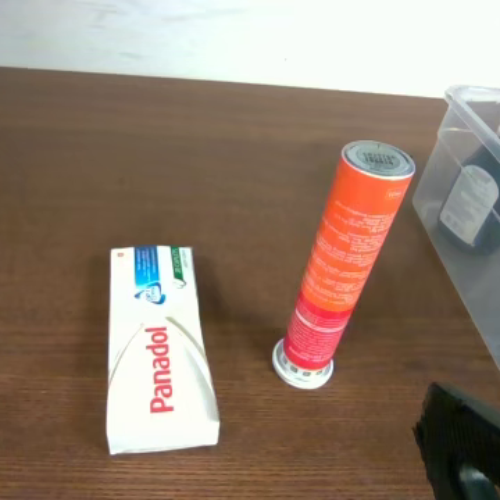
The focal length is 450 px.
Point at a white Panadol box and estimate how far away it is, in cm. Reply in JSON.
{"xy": [160, 390], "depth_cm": 21.1}
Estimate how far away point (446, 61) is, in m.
0.559
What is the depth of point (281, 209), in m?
0.377
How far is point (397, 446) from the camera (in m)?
0.230
